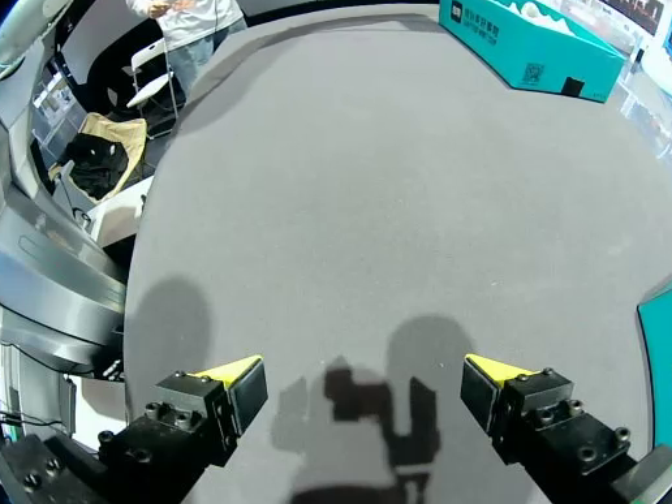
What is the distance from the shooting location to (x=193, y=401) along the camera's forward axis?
0.067 metres

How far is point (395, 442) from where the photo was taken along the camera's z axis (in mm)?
178

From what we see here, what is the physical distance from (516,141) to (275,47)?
0.568 metres

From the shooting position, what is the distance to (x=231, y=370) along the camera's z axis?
10.0 cm

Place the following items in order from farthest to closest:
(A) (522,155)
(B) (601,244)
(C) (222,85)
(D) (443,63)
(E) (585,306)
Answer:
1. (C) (222,85)
2. (D) (443,63)
3. (A) (522,155)
4. (B) (601,244)
5. (E) (585,306)

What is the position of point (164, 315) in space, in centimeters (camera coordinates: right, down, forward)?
(-19.3, 6.8, 26.0)

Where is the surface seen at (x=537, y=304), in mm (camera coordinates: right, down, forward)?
(185, 48, 203)

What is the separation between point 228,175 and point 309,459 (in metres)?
0.330

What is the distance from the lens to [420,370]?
20.1cm

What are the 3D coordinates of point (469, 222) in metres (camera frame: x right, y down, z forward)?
(0.132, -0.031, 0.251)

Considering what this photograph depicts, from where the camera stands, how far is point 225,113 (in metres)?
0.405

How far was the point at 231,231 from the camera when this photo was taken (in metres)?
0.291

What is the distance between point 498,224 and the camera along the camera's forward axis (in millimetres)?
244

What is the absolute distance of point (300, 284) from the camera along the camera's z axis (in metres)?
0.251

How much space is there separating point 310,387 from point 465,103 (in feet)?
1.356

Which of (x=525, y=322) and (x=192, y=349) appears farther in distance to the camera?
(x=192, y=349)

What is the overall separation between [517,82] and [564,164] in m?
0.185

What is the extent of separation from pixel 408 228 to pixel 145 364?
323 millimetres

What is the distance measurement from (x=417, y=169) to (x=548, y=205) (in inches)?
6.38

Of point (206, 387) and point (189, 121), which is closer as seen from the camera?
point (206, 387)

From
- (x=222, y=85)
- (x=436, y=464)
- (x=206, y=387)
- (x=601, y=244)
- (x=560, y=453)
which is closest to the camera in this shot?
(x=560, y=453)

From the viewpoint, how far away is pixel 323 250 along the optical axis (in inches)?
10.30

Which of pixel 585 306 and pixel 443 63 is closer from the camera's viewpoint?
pixel 585 306
